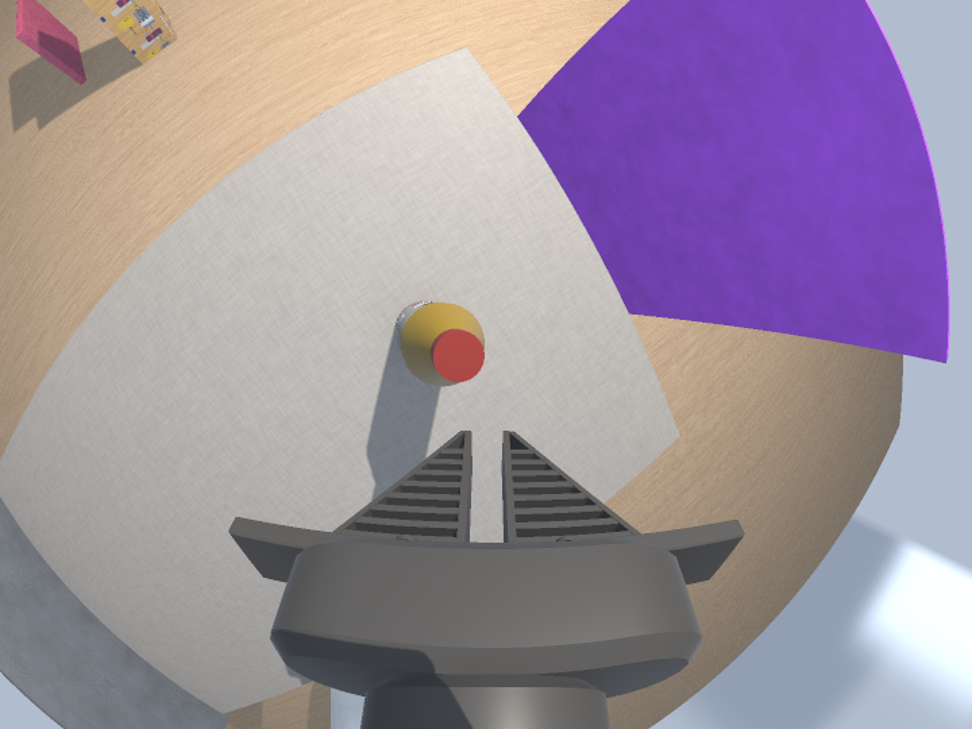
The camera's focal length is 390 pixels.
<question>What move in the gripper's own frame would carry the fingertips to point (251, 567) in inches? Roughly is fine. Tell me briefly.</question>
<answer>Go 11 inches to the left, 12 inches down and 4 inches forward.</answer>
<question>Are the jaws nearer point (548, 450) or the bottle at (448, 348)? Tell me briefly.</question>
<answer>Should be the bottle at (448, 348).</answer>
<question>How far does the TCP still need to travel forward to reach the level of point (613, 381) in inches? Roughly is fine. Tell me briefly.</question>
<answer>11 inches more.</answer>
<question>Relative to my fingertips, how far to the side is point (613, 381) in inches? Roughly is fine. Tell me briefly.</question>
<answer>Roughly 6 inches to the right for point (613, 381).</answer>
